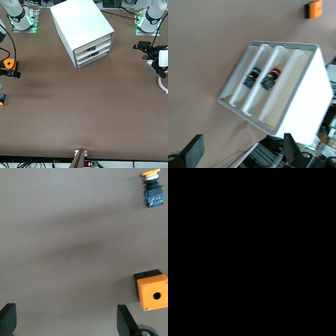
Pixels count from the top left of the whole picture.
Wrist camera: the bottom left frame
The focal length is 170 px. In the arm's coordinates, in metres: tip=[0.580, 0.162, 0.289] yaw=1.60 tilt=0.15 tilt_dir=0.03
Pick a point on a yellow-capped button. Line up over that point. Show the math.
Yellow-capped button: pixel (152, 188)
Where the gripper would land: (74, 239)
Offset right in the image ≈ 0.181 m
Offset up in the image ≈ 0.124 m
Image right, in the arm's axes = (cos(yaw), sin(yaw)) = (cos(1.60), sin(1.60)) = (-0.029, 1.000)
Image up, in the arm's axes = (-sin(yaw), cos(yaw)) = (-1.000, -0.029)
Move = offset right × image right + offset up × image up = 0.181 × (-0.029, 1.000) + 0.124 × (-1.000, -0.029) = (-0.129, 0.177) m
New position = tip + move = (0.580, 0.162) + (-0.129, 0.177) = (0.451, 0.339) m
Distance to move = √((-0.129)² + 0.177²) = 0.219 m
Lined up before the move (within 0.02 m)? 0.219 ≥ 0.02, so no
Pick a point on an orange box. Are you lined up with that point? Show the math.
Orange box: pixel (154, 292)
Where the gripper would land: (74, 239)
Offset right in the image ≈ 0.198 m
Offset up in the image ≈ -0.125 m
Image right, in the arm's axes = (cos(yaw), sin(yaw)) = (cos(1.60), sin(1.60)) = (-0.029, 1.000)
Image up, in the arm's axes = (-sin(yaw), cos(yaw)) = (-1.000, -0.029)
Move = offset right × image right + offset up × image up = 0.198 × (-0.029, 1.000) + (-0.125) × (-1.000, -0.029) = (0.119, 0.202) m
New position = tip + move = (0.580, 0.162) + (0.119, 0.202) = (0.699, 0.364) m
Distance to move = √(0.119² + 0.202²) = 0.234 m
Lined up (within 0.02 m)? 0.234 ≥ 0.02, so no
